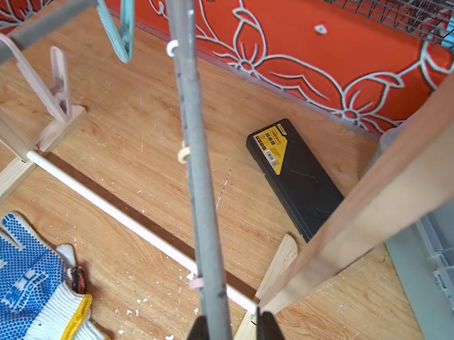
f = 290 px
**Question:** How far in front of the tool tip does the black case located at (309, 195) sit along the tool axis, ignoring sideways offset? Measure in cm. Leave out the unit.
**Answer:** 32.9

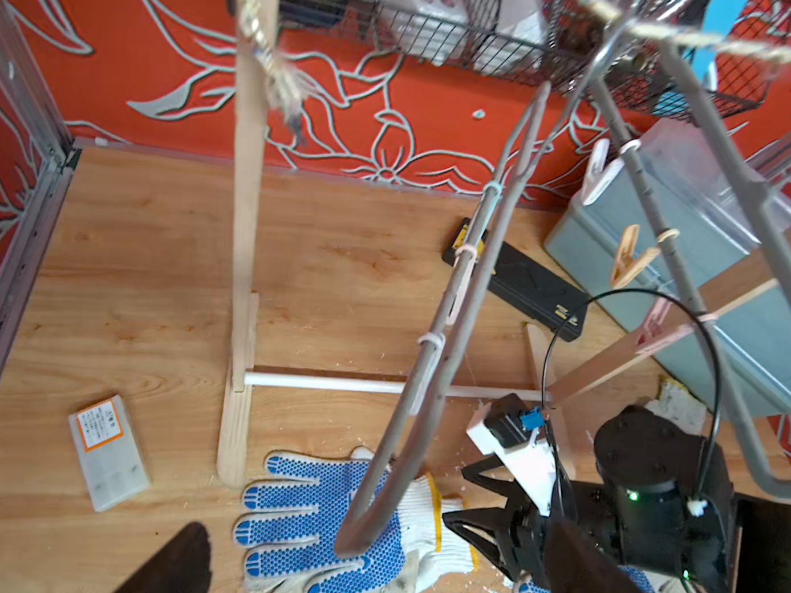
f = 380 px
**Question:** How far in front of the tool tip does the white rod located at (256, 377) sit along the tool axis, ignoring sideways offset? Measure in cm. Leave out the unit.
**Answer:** 31.1

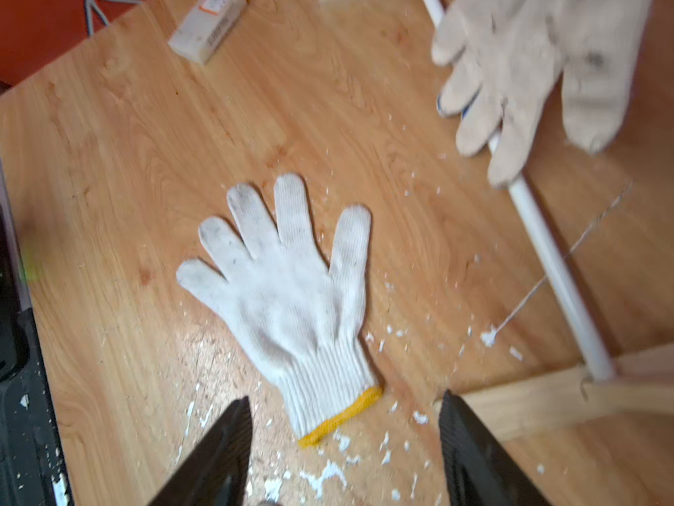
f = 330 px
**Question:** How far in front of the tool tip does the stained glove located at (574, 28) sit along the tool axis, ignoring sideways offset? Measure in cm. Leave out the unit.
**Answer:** 12.7

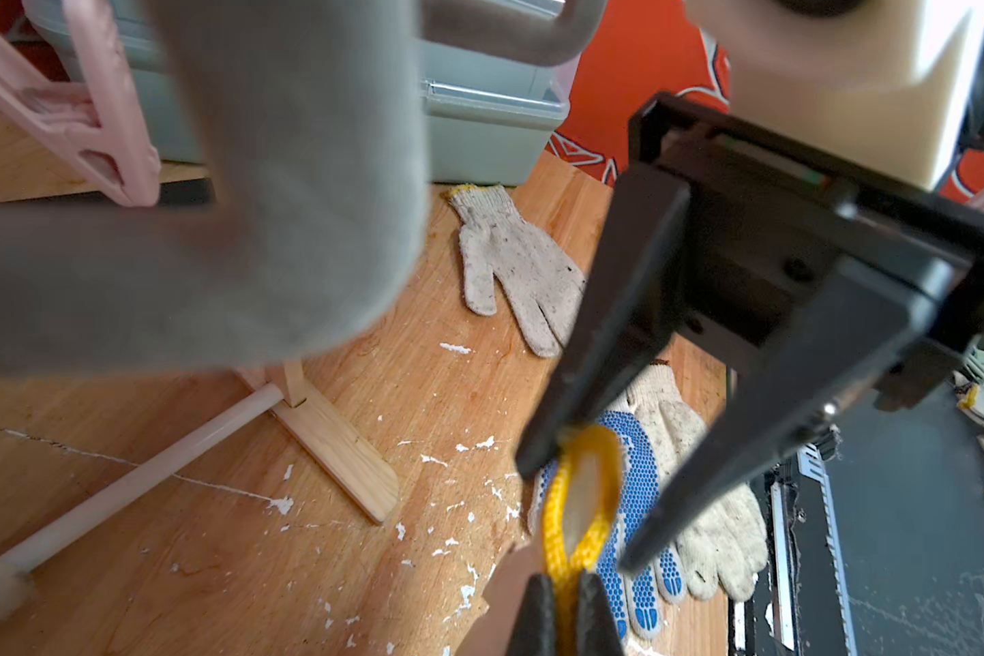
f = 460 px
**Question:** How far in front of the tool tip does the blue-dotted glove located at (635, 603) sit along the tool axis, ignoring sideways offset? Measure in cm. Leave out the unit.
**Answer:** 16.2

